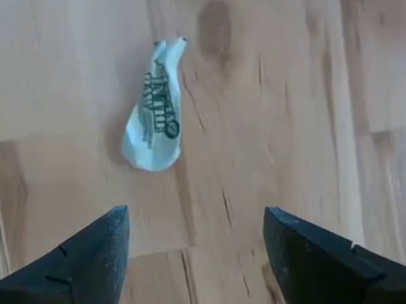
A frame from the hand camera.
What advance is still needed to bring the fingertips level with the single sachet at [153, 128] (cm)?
4.5 cm
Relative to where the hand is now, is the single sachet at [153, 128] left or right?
left
